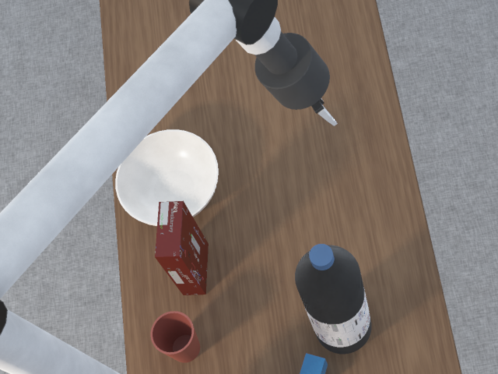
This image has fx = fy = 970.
Operator: How far is the bowl @ (166, 174) located from the cup @ (175, 336)? Use feet.
Robot: 1 foot
Operator: Which object has the greater depth, the bottle @ (334, 298) or the bowl @ (166, 174)?
Robot: the bowl
Operator: Check: the box @ (181, 248) nearer than 6 feet to camera? (yes/no)
Robot: yes
Operator: From where this photo was taken, how far away is the spot at pixel (304, 367)? Use feet.
Robot: 5 feet
Operator: Depth of the spot at pixel (364, 325) from the viewer? Use feet.
Robot: 5 feet
